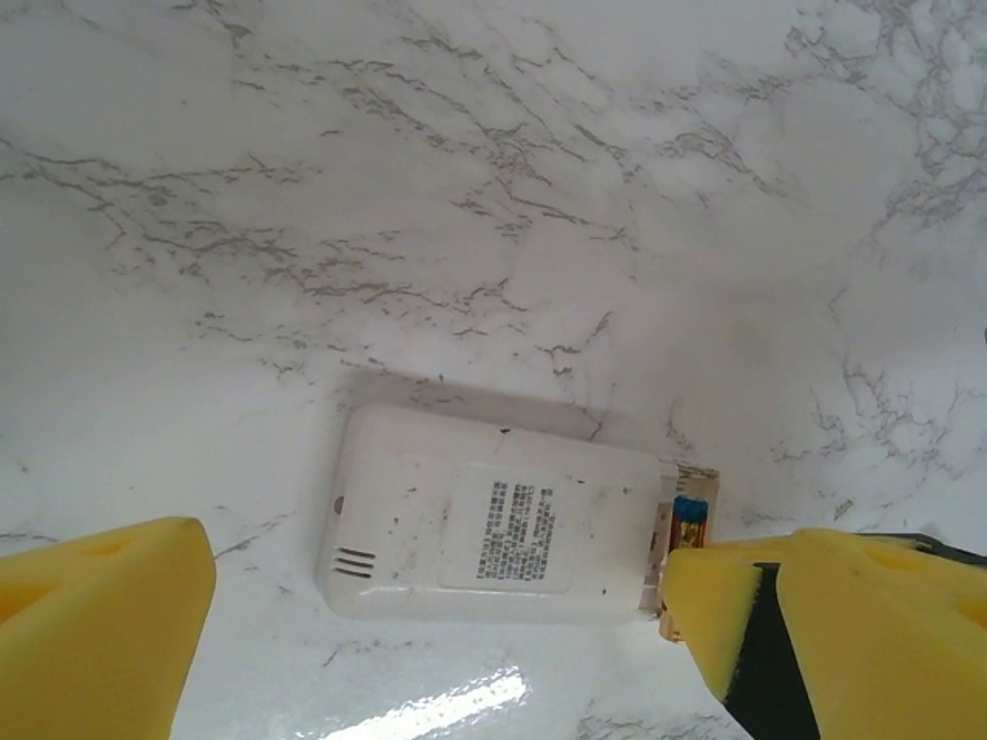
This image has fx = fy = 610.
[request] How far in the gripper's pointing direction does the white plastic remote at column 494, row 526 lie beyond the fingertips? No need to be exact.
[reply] About 5 centimeters
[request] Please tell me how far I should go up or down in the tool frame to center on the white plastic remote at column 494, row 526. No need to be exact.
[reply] 4 centimeters down
